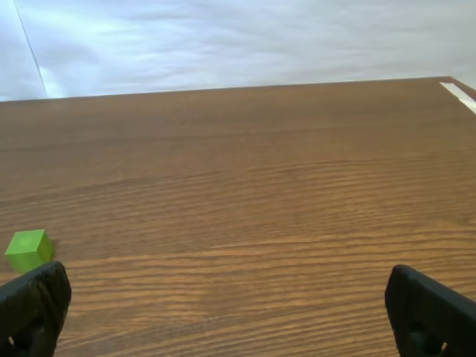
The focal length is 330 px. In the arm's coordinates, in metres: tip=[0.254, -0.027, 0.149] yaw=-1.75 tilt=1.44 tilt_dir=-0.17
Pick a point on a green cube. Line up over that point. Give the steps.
Green cube: pixel (30, 250)
Going straight down, the gripper lands: below the picture
Error right in the picture ≈ -0.177 m
Error up in the picture ≈ 0.130 m
Picture right, in the arm's axes = (cos(yaw), sin(yaw)) = (cos(-1.75), sin(-1.75)) = (-0.178, -0.984)
Picture up, in the arm's axes = (-sin(yaw), cos(yaw)) = (0.984, -0.178)
Move = error right · picture right + error up · picture up = -0.177 · (-0.178, -0.984) + 0.130 · (0.984, -0.178) = (0.159, 0.151) m
Goal = tip + move = (0.254, -0.027) + (0.159, 0.151) = (0.413, 0.124) m
Length of the move = √(0.159² + 0.151²) = 0.219 m
Already lined up (within 0.02 m)? 0.219 ≥ 0.02, so no
